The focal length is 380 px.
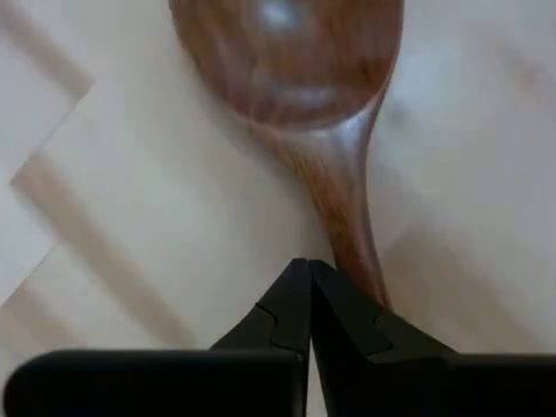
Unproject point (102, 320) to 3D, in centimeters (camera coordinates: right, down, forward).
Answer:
(-5.2, 3.3, 11.1)

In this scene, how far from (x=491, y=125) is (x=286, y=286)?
0.226 feet

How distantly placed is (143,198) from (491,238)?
9.7 centimetres

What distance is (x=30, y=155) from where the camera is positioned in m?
0.11

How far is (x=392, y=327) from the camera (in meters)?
0.07

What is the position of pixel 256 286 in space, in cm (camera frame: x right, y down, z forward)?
(-0.6, 2.2, 10.6)

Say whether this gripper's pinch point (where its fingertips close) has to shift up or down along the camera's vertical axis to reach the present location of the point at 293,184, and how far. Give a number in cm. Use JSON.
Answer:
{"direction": "up", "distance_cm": 2.6}

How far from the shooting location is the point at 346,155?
9.3cm

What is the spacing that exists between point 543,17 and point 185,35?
0.09 m

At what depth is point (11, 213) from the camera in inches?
4.49

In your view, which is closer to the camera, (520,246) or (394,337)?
(394,337)

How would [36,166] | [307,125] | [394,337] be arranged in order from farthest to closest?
1. [36,166]
2. [307,125]
3. [394,337]

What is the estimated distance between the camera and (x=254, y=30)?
92 millimetres

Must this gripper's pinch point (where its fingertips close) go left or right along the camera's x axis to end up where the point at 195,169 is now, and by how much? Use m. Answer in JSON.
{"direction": "left", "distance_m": 0.033}

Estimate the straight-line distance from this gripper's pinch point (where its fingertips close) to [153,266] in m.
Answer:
0.05

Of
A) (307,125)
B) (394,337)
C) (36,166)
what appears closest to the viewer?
(394,337)

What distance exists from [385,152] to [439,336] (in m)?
0.05

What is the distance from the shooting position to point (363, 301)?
0.08m

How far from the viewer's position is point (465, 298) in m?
0.10

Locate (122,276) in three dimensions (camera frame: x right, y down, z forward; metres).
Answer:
(-0.046, 0.020, 0.110)

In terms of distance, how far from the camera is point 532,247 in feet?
0.33

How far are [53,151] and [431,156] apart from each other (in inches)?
4.30

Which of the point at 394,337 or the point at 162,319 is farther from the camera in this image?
the point at 162,319

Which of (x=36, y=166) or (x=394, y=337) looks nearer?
(x=394, y=337)

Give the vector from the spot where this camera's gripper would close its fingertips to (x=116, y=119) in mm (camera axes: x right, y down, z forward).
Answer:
(-57, -45, 1)

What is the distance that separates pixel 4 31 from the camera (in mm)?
113

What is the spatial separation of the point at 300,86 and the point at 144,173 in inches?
2.03
